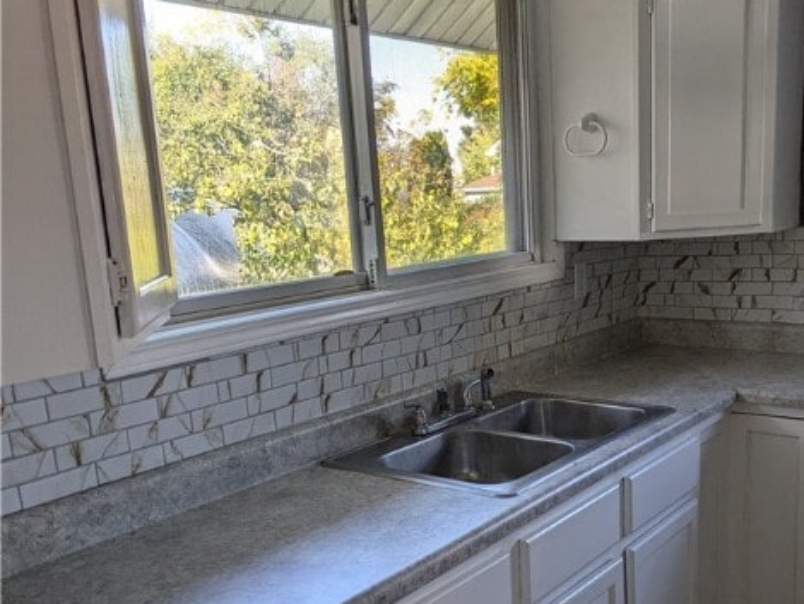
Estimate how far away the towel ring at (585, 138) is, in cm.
263.7
